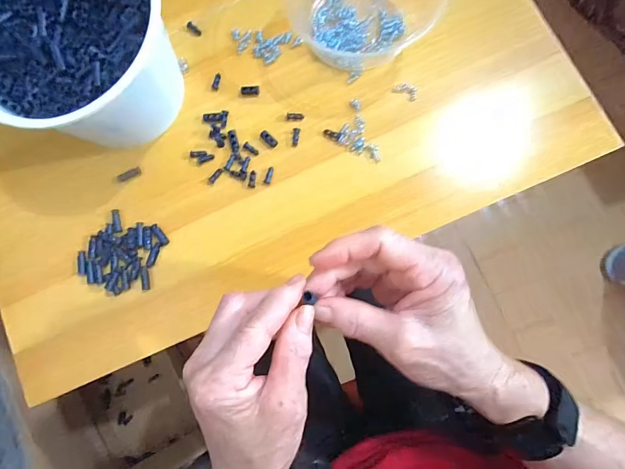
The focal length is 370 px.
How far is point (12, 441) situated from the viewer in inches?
30.62

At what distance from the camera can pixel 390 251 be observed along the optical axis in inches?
8.62

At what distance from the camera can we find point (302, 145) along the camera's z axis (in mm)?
357

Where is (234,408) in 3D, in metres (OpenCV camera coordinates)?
(-0.042, 0.092, 0.193)

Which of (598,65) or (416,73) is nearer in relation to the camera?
(416,73)

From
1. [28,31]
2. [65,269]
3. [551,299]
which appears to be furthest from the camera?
[551,299]

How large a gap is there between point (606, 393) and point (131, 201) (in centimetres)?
99.4

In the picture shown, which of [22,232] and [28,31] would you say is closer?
[28,31]

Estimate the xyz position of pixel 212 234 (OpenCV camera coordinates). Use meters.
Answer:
(-0.096, 0.000, 0.346)

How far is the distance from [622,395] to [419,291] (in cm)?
87.8

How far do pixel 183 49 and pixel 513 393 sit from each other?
0.408 meters

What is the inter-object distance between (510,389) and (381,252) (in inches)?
4.60

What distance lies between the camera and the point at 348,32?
0.363 meters

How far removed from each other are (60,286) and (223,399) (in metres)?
0.259

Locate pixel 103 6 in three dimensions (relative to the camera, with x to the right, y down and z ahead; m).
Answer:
(-0.166, -0.181, 0.280)

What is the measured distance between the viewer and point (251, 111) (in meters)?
0.363

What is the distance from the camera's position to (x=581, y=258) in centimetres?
84.6

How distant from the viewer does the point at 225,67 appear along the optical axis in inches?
14.65

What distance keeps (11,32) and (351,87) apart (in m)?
0.293

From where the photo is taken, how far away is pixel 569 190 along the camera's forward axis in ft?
2.772

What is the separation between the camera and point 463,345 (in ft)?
0.718

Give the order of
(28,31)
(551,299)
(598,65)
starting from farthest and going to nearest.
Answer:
(598,65) → (551,299) → (28,31)

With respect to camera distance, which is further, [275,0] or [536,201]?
[536,201]
